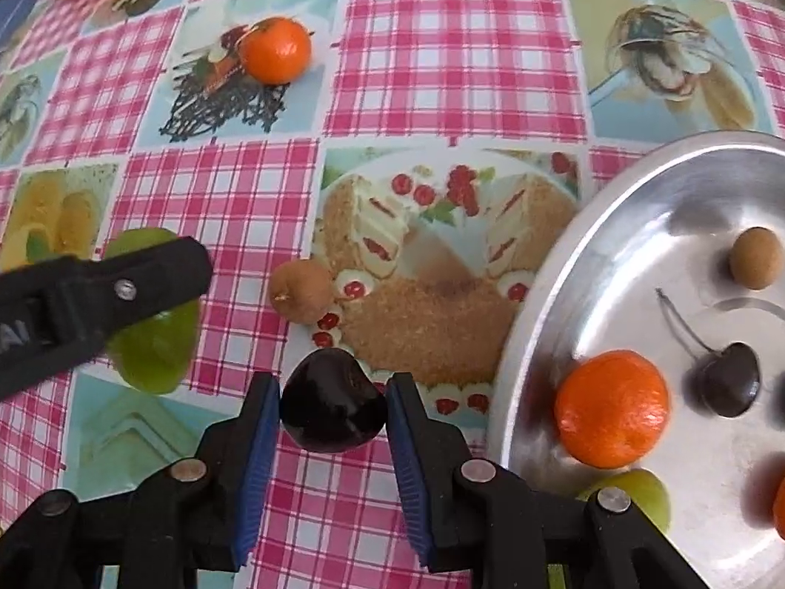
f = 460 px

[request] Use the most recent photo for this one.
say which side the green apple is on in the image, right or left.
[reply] left
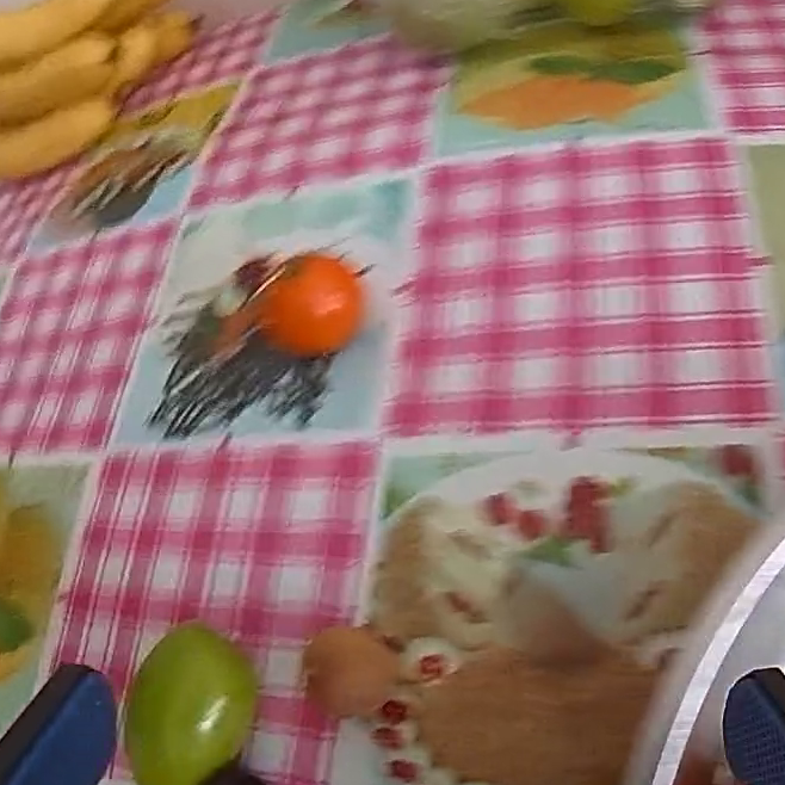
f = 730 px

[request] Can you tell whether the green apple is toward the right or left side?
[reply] left
